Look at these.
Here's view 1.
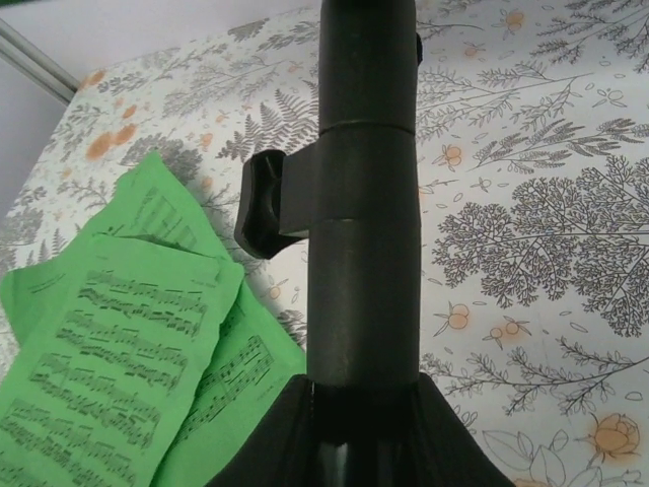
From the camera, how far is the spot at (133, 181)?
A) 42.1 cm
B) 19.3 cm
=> A)
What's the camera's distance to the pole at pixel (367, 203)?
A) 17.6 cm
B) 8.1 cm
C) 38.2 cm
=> B)
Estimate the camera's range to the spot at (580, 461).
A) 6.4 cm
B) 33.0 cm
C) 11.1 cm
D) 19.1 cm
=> D)
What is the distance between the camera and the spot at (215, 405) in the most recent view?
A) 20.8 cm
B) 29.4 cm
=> B)
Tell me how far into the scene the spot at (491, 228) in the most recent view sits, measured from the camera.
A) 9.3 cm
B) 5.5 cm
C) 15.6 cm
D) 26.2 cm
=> D)
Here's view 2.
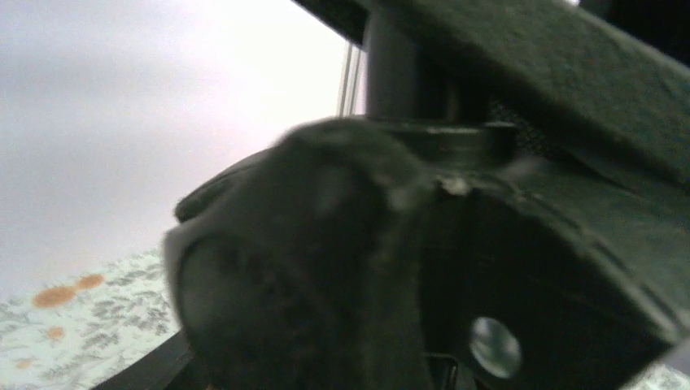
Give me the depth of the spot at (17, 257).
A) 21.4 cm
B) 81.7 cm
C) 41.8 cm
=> C)
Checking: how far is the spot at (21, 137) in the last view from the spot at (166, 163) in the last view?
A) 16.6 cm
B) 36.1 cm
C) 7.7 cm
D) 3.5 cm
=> A)
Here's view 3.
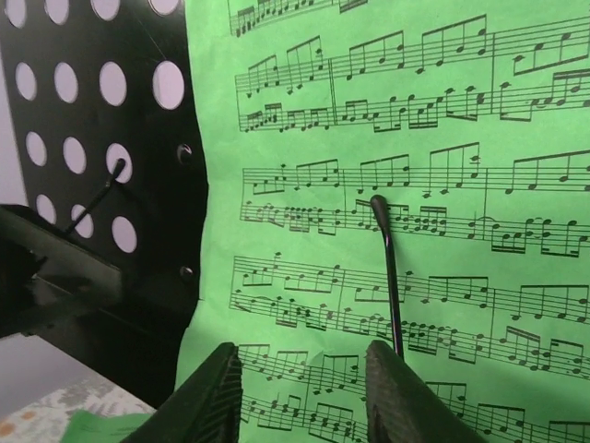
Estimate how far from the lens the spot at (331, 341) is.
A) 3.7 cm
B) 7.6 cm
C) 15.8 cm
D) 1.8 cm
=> C)
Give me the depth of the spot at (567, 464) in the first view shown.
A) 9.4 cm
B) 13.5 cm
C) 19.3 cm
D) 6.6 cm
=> C)
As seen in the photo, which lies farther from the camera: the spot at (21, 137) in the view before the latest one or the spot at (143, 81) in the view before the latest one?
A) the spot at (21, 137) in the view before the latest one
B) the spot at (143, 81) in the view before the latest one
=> B)
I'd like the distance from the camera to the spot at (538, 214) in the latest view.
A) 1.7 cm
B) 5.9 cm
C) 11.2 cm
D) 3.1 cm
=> C)
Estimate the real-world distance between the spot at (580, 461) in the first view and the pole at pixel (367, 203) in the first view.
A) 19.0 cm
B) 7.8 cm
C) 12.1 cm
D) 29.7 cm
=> A)
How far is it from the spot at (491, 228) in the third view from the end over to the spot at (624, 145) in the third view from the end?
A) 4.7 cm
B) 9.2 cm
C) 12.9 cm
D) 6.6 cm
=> B)
